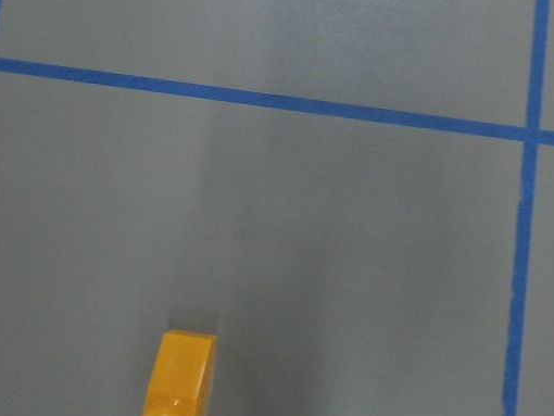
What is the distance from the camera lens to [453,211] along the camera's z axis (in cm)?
34.1

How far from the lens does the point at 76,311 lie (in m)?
0.35

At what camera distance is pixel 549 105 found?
344mm

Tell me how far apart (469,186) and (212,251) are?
183 mm

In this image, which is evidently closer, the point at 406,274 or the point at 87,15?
the point at 406,274

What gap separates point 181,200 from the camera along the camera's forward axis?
354mm

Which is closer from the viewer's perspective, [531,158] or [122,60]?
[531,158]

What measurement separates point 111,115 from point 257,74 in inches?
4.32

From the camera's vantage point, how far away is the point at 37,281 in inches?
13.95

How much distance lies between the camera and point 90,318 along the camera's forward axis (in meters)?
0.35

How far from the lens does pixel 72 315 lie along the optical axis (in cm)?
35.0

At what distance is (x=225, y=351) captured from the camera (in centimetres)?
34.2

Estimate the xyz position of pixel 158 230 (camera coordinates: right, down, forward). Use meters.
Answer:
(-0.083, 0.016, 0.353)

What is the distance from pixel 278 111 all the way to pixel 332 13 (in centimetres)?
8.3

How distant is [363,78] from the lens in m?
0.35

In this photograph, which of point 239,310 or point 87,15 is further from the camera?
point 87,15

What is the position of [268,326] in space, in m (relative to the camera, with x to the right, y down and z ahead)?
(-0.005, 0.079, 0.342)

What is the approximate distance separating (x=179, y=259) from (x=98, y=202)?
2.79 inches

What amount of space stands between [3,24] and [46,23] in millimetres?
32

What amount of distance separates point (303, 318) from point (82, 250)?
160 millimetres

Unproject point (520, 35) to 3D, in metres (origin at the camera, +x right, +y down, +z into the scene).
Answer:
(0.175, -0.124, 0.350)
